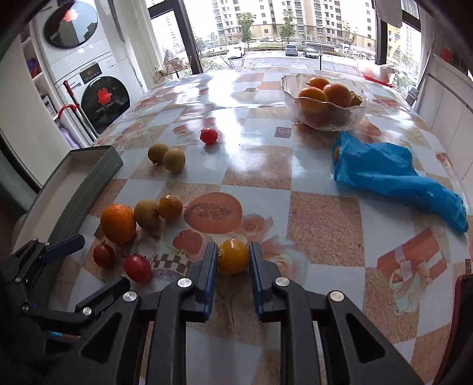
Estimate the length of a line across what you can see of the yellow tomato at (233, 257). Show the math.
Physical size ≈ 2.4 cm
Edge pixels: (233, 238), (233, 274)
Apparent size = 274 - 238 = 36 px
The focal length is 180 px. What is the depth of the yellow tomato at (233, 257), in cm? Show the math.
Depth = focal length * physical size / apparent size = 180 * 2.4 / 36 = 12.0 cm
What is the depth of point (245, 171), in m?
0.18
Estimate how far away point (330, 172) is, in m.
0.16
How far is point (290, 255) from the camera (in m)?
0.12
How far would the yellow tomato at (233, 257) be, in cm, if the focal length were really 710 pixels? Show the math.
Depth = focal length * physical size / apparent size = 710 * 2.4 / 36 = 47.3 cm
